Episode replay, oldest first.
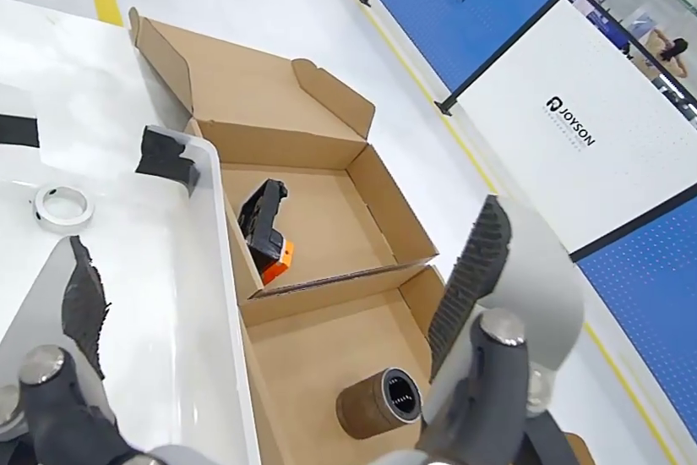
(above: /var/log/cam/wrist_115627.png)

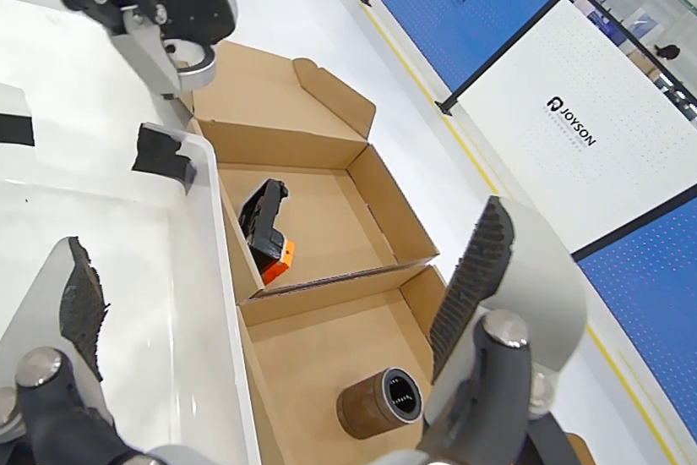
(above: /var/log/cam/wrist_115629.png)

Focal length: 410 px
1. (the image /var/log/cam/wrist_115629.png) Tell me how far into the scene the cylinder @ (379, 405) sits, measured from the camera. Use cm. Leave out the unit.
36.5
